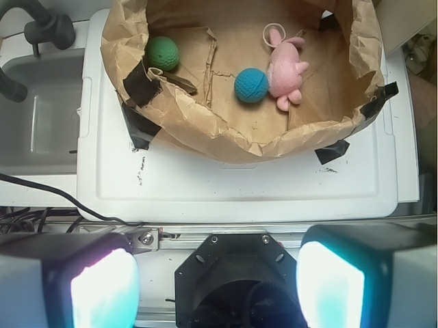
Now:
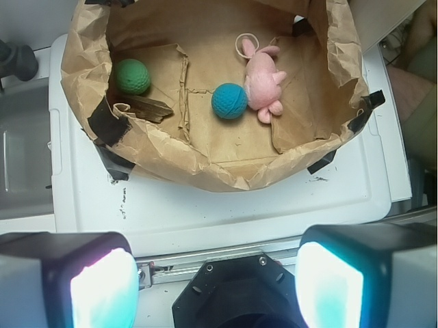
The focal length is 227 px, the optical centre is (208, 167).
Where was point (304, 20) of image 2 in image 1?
[331, 16]
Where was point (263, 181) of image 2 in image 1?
[275, 151]
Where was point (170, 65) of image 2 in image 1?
[198, 47]
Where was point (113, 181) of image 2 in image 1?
[134, 149]
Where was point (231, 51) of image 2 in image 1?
[258, 39]
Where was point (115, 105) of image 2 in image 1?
[150, 68]
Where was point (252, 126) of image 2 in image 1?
[270, 113]
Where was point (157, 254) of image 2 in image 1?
[167, 221]
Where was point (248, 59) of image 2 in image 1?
[273, 48]
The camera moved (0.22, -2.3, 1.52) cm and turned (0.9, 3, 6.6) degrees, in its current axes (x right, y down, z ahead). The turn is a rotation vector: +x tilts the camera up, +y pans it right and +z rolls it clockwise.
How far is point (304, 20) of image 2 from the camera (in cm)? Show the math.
Same point in image 1: (331, 16)
Lens distortion: too large to triangulate
Depth ≈ 25.9 cm
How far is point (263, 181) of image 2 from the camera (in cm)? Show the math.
Same point in image 1: (275, 151)
Lens distortion: small
With the camera's turn undone = (275, 151) rotated by (-0.9, -3, -6.6) degrees = (260, 148)
Shift in y = 148 - 181 = -33 px
Pixels from centre = 148 - 167 = -19 px
Depth = (focal length · move down - pixels from centre · move ahead) / shift = (227 · (-2.3) - (-19) · 1.52) / (-33) = (-522.1 - (-28.88)) / (-33) = -493.22 / (-33) = 14.9 cm
